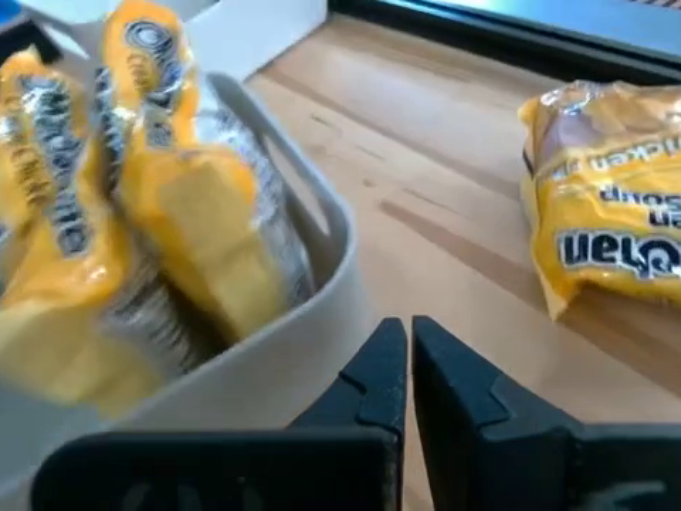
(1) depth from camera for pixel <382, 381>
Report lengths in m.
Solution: 0.071
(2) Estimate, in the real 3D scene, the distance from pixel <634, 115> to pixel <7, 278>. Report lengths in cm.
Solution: 22.4
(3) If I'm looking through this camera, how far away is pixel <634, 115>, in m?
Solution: 0.184
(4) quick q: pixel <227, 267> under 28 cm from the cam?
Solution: yes
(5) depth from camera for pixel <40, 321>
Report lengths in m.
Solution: 0.105
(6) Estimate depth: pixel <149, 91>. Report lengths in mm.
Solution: 145
